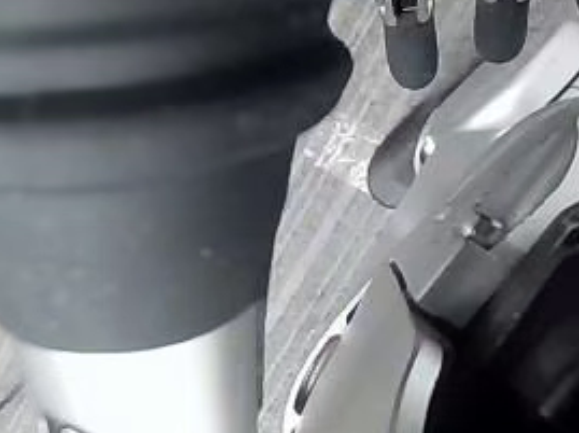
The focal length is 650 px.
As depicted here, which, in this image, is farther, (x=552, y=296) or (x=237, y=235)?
(x=552, y=296)

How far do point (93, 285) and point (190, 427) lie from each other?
2.0 centimetres

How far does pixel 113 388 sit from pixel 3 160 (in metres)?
0.026

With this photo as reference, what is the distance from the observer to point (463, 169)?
151mm

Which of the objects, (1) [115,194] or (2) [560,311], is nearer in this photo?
(1) [115,194]

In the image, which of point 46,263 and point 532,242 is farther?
point 532,242

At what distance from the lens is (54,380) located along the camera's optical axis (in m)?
0.068

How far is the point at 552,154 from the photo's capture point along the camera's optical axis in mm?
133

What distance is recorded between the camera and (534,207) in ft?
0.403

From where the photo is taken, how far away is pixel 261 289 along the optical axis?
0.228ft

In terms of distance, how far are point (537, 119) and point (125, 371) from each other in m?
0.118

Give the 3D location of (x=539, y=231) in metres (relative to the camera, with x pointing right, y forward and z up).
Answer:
(0.047, 0.119, -0.003)

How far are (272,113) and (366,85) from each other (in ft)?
1.918

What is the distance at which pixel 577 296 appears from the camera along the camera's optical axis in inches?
4.11

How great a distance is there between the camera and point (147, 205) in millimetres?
58

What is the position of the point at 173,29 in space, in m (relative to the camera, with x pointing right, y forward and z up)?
(-0.009, 0.052, 0.014)

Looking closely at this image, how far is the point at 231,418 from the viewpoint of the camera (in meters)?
0.072

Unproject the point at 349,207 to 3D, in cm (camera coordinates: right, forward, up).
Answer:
(6.1, 64.9, 0.8)

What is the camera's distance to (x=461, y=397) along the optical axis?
101 mm

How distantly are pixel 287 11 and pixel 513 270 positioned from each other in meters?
0.075
